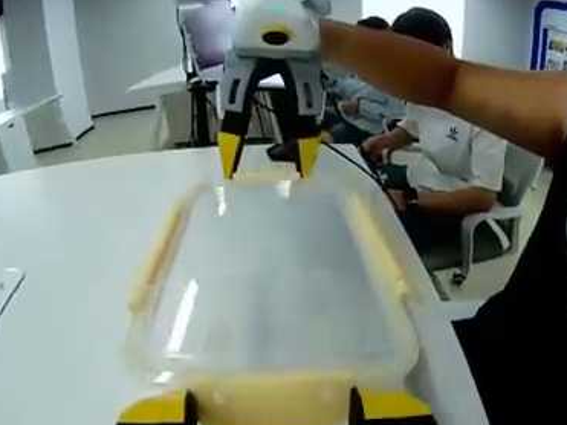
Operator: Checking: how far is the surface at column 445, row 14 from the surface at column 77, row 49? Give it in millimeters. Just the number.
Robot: 5365
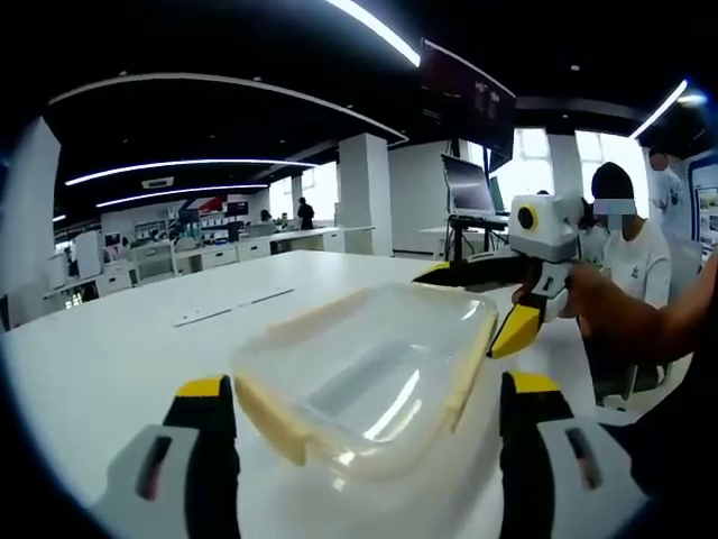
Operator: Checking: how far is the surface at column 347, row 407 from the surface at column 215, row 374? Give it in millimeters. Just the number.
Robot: 160
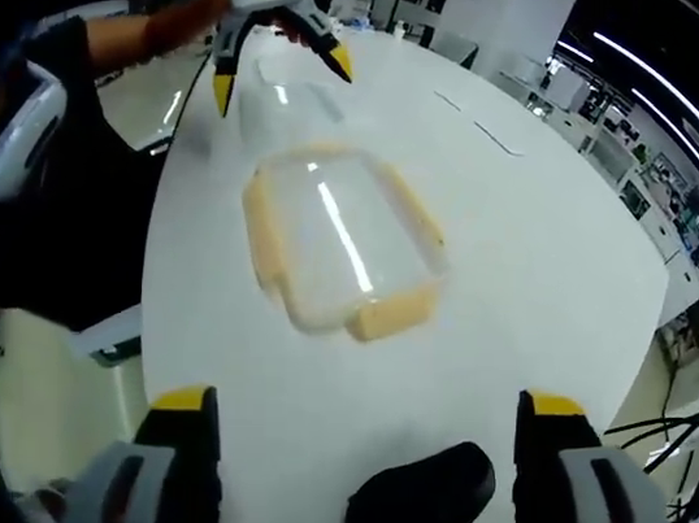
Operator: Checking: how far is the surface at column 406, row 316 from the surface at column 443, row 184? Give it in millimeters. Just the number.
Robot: 193
